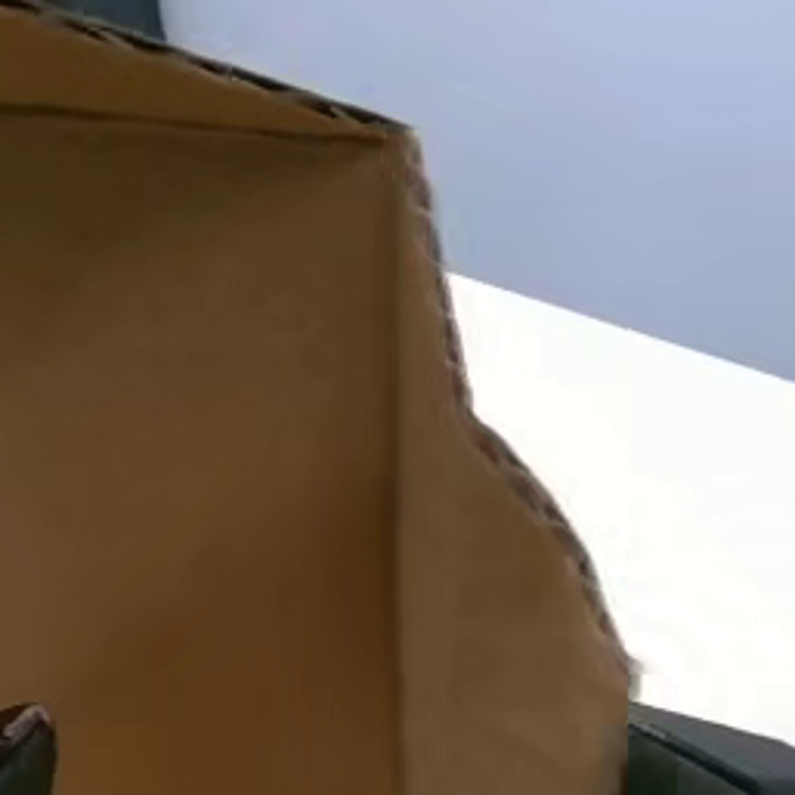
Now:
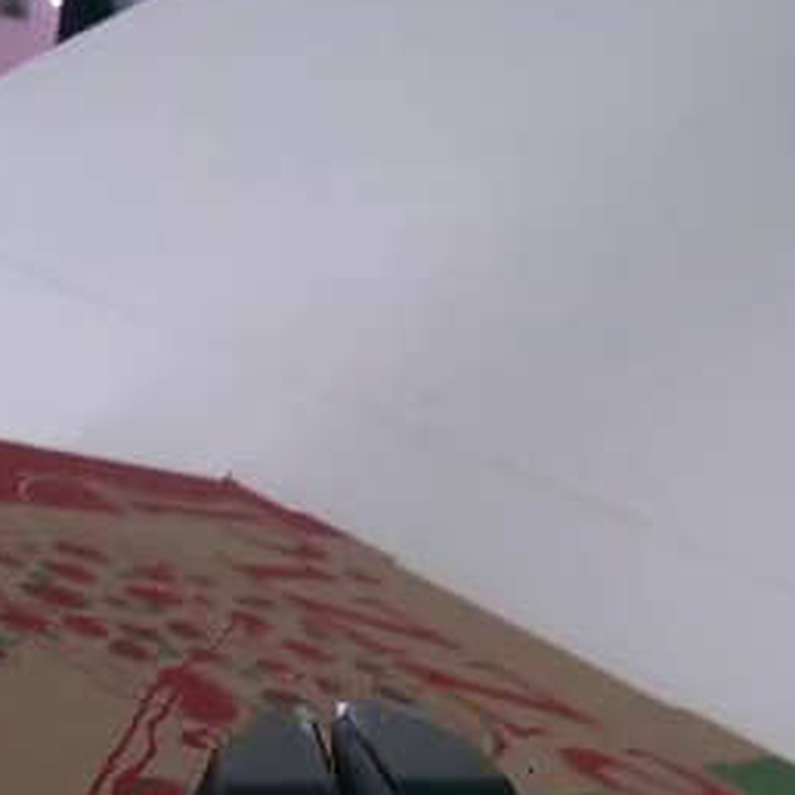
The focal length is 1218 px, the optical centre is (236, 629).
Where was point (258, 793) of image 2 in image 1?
on the gripper
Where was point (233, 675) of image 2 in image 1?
out of view
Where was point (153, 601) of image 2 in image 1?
out of view
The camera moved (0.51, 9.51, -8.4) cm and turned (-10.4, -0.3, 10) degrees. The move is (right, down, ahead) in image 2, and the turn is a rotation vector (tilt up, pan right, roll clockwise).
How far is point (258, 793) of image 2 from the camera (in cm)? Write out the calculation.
In image 1: it moves with the camera, so can't triangulate
Depth by eye ≈ 7.5 cm
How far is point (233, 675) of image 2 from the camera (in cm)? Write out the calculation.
In image 1: out of view, so can't triangulate
Depth by eye ≈ 18.7 cm
